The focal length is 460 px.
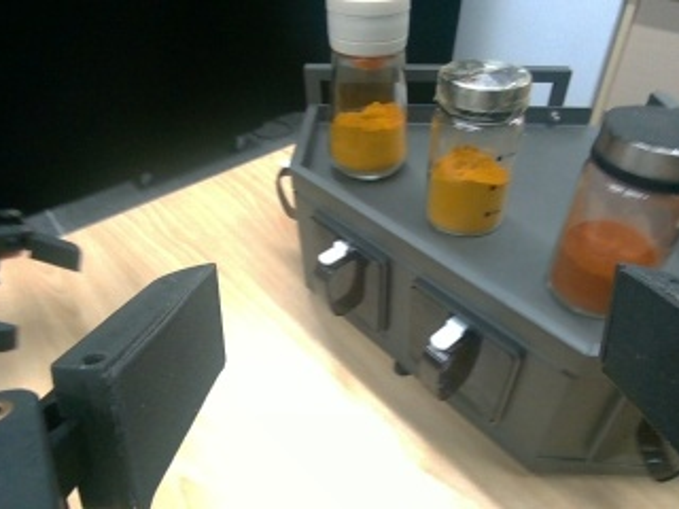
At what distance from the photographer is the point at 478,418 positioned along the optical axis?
0.317 metres

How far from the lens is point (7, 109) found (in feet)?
4.385

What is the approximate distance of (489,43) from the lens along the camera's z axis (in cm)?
175.6

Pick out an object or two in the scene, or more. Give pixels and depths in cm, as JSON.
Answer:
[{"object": "red jar", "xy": [633, 213], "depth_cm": 21.5}]

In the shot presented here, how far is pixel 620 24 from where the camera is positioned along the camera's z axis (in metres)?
1.360

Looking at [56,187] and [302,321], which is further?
[56,187]

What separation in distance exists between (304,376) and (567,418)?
200 mm

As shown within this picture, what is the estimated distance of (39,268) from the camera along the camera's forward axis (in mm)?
509

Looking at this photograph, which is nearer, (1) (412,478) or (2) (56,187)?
(1) (412,478)

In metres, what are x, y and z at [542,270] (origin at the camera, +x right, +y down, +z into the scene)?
(0.133, 0.010, 0.293)

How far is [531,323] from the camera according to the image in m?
0.237

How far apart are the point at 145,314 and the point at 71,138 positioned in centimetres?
164.8

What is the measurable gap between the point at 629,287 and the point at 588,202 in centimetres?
16.5

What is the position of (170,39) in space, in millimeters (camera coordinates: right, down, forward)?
(-531, -683, 1497)

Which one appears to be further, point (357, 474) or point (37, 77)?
point (37, 77)

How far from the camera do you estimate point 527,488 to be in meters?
0.294

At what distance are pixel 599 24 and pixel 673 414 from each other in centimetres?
172.5

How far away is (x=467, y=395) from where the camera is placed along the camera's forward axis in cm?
31.3
